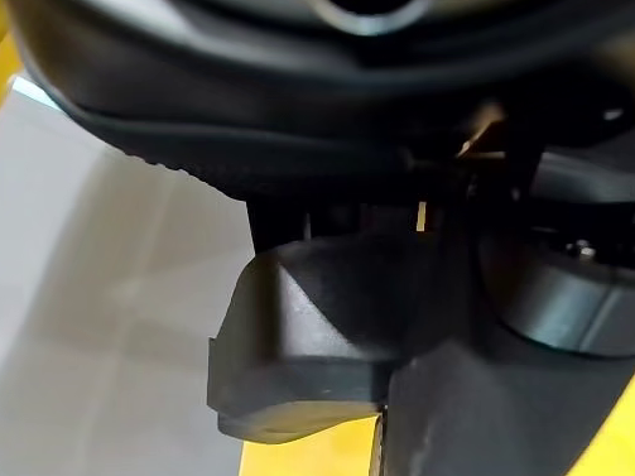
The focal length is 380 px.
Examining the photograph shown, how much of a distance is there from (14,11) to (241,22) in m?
0.03

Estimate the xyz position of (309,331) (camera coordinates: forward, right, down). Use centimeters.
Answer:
(8.6, -0.2, 2.1)

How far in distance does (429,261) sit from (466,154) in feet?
0.08

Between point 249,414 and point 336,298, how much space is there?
0.04 meters

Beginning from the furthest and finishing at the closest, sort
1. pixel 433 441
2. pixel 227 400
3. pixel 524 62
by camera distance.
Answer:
pixel 227 400
pixel 433 441
pixel 524 62

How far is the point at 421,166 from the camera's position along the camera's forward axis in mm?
72

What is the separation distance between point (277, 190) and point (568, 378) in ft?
0.23

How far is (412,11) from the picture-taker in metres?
0.05

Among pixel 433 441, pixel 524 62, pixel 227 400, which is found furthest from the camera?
pixel 227 400

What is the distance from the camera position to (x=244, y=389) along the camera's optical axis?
0.10 meters

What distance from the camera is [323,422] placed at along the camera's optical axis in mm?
104

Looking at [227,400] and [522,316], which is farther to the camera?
[227,400]

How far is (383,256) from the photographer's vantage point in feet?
0.29

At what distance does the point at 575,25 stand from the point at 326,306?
65 millimetres

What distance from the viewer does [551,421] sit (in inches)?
2.53

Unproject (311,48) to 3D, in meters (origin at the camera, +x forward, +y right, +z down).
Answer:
(0.055, -0.001, -0.025)

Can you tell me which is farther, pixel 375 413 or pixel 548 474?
pixel 375 413

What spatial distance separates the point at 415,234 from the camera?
0.290 ft

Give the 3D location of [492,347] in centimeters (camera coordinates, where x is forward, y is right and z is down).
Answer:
(6.4, 3.1, 2.0)

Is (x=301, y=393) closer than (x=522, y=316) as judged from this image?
No

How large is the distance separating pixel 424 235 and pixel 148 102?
0.06 meters

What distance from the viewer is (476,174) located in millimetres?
70

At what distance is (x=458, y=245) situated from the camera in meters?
0.07
